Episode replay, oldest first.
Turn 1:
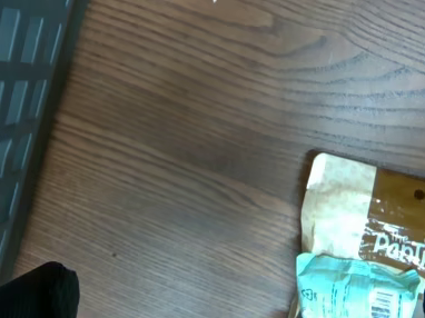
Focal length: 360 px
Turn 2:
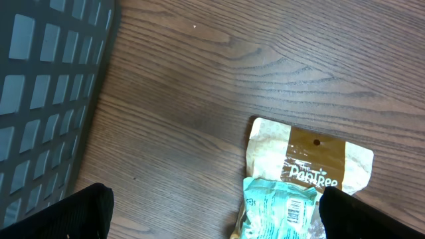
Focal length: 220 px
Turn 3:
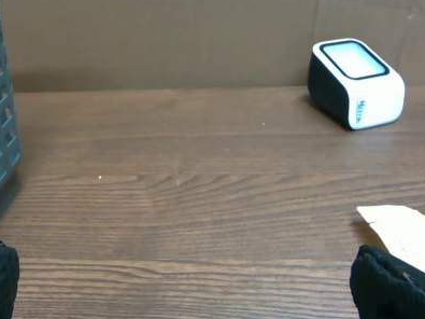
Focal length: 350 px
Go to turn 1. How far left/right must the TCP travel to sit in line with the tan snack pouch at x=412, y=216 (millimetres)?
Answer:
113 mm right
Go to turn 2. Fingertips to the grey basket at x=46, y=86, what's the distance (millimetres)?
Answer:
About 151 mm
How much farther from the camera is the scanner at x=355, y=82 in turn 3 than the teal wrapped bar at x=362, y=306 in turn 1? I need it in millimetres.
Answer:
214 mm
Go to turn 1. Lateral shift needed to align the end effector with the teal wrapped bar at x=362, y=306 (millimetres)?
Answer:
76 mm right
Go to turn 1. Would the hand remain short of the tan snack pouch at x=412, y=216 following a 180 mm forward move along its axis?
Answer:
No
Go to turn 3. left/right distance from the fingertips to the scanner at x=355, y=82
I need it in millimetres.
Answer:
226 mm right
